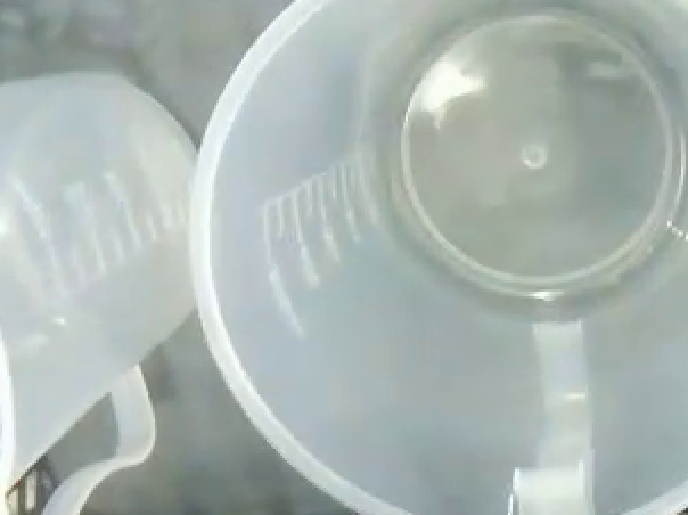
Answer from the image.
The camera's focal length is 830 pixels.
What distance is point (135,71) from the camera at? (Unit: cm) Round it. -> 24 cm
Quick sanity check: point (60,333) more than 9 cm out from the camera? True or false? -> true
Could you tell me how far apart point (121,108) and point (285,258) really are? (Unit: cm) Round it. -> 9 cm
What's the camera's distance to point (659,92)? (Unit: cm) Round it. -> 21 cm
